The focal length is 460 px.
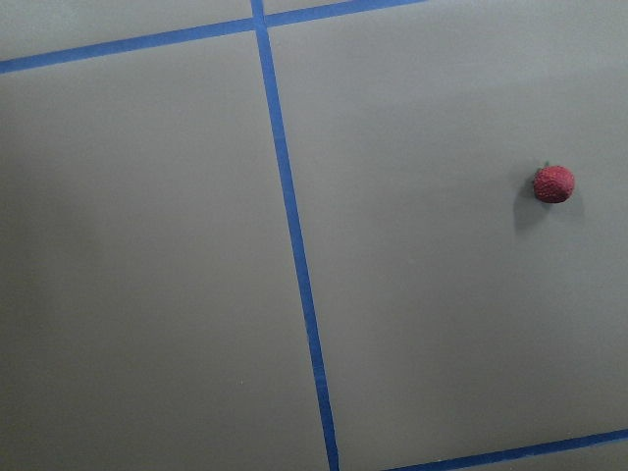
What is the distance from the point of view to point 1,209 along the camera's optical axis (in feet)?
1.238

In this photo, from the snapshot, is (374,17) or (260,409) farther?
(260,409)

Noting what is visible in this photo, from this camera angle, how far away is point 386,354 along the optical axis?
1.274 feet

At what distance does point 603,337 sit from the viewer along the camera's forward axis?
15.30 inches

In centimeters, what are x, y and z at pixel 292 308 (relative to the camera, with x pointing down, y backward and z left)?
(5.9, -38.5, 1.8)

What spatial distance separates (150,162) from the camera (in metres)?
0.375

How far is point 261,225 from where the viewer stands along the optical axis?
0.379 meters

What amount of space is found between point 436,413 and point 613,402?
0.155 metres

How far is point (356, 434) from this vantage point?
1.291 ft

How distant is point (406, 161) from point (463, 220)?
0.068 metres

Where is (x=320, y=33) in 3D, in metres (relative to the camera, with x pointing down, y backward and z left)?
(-0.165, -0.368, -0.005)

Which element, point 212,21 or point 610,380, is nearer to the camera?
point 212,21

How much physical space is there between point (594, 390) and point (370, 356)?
7.71 inches

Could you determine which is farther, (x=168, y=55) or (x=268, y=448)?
(x=268, y=448)

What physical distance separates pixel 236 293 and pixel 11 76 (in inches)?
10.05

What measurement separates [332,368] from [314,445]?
0.070 m

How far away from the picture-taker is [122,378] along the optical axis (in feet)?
1.274

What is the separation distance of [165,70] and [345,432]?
1.110ft

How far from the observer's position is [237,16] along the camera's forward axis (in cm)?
36.7

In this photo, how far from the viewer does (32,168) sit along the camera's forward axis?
37.5cm

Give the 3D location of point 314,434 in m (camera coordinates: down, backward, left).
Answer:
(0.169, -0.393, 0.000)
